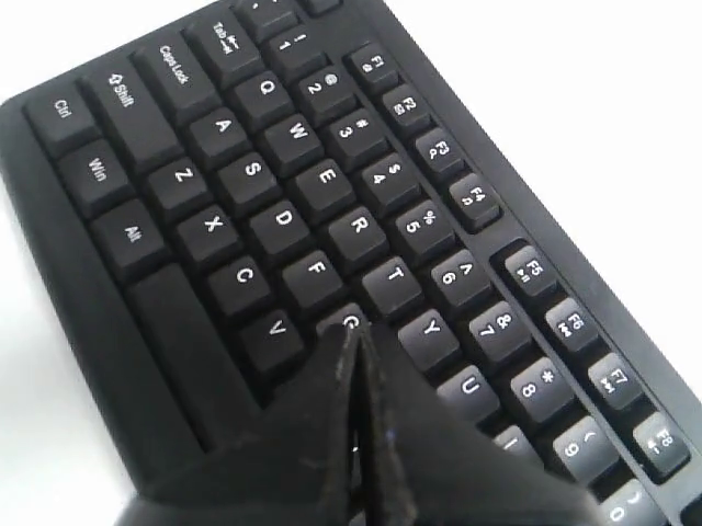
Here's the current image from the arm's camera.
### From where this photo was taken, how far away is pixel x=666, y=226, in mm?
It's 191 mm away.

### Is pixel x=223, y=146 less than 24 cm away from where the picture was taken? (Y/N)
Y

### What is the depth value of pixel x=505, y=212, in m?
Roughly 0.170 m.

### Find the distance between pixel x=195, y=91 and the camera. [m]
Around 0.175 m.

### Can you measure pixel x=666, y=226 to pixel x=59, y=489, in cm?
roughly 20.9 cm

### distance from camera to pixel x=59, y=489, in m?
Looks like 0.151 m.

